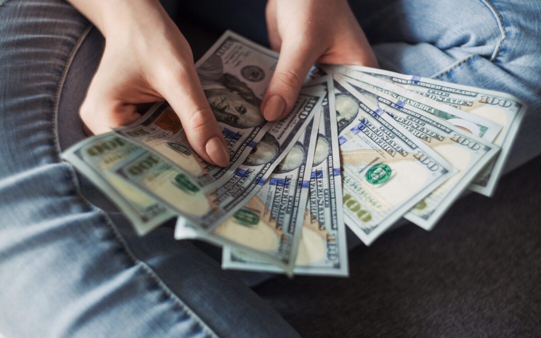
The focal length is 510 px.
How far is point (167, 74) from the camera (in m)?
0.315
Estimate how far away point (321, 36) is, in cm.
37.1
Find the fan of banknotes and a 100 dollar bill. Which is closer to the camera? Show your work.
Fan of banknotes: at (303, 160), depth ≈ 34.7 cm
100 dollar bill: at (230, 191), depth ≈ 31.4 cm
Depths: 31.4 < 34.7
Closer: 100 dollar bill
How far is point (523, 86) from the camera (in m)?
0.344
